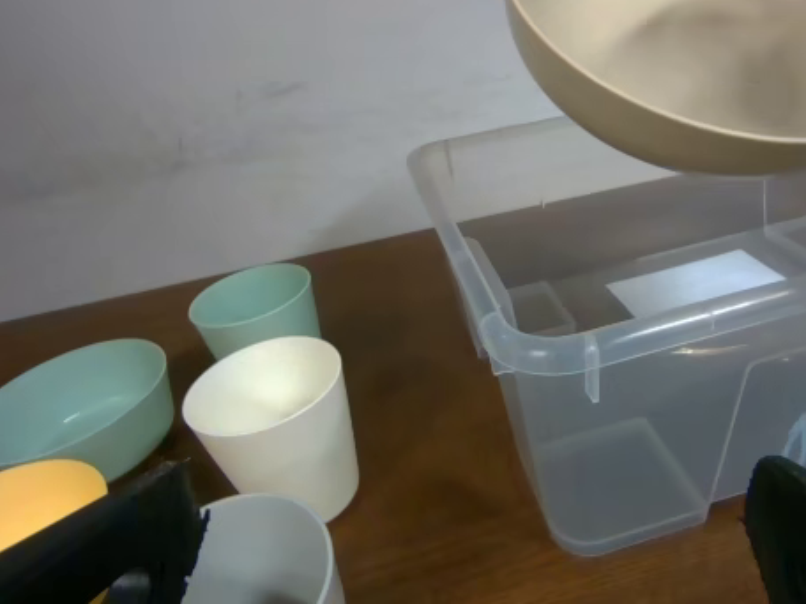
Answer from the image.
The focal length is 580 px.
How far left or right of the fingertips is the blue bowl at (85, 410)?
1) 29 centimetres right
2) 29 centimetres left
2)
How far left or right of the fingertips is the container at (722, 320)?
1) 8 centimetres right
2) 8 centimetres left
1)
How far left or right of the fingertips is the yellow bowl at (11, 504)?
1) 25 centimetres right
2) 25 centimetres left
2)
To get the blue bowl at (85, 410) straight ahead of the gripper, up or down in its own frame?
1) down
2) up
1)
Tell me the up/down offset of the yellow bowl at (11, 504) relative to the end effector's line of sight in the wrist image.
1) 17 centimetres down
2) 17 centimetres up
1)
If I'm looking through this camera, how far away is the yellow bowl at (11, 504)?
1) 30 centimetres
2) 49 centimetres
1)
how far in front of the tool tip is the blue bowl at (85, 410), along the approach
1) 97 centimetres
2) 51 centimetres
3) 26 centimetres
3)
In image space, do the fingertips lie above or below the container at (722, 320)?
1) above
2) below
2)
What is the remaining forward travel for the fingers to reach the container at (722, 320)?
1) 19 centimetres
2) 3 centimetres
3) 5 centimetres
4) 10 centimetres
4)
